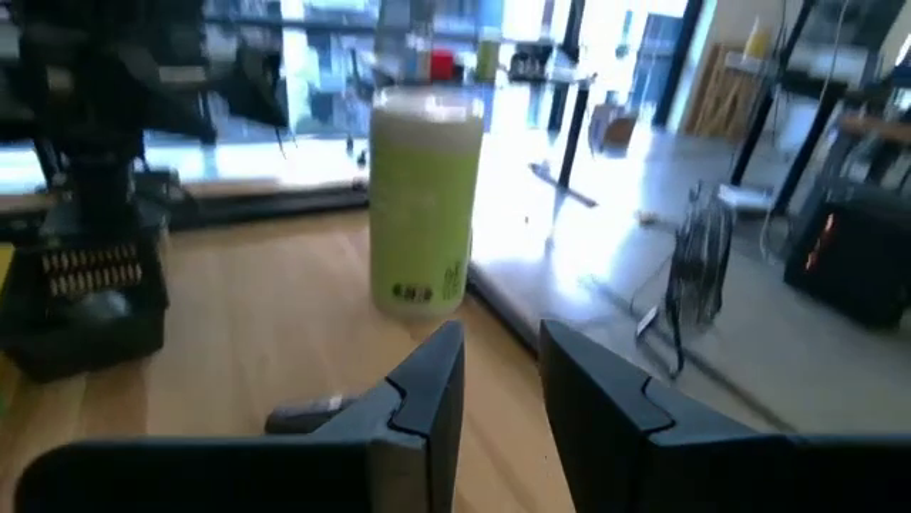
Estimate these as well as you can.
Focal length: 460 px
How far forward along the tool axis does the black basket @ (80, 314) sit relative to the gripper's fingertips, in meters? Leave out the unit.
0.239

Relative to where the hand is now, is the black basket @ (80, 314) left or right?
left

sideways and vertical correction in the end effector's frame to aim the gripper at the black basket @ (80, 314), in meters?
left by 0.328, then down by 0.121

